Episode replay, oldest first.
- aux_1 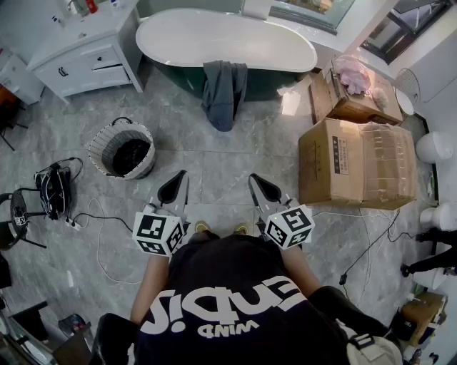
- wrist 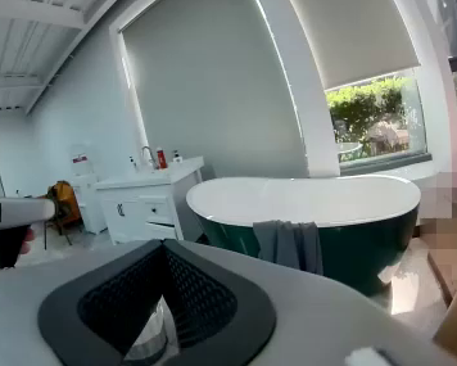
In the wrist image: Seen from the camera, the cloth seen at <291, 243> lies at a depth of 0.83 m.
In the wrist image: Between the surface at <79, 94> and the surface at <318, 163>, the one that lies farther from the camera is the surface at <79, 94>.
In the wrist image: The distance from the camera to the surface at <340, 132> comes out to 1.53 m.
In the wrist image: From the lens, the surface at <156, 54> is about 1.59 m away.
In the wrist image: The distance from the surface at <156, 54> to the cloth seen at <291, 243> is 1.97 m.
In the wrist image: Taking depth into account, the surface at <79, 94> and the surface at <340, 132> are 3.17 m apart.
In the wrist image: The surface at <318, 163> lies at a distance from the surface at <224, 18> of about 1.37 m.
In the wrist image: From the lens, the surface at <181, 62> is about 1.55 m away.
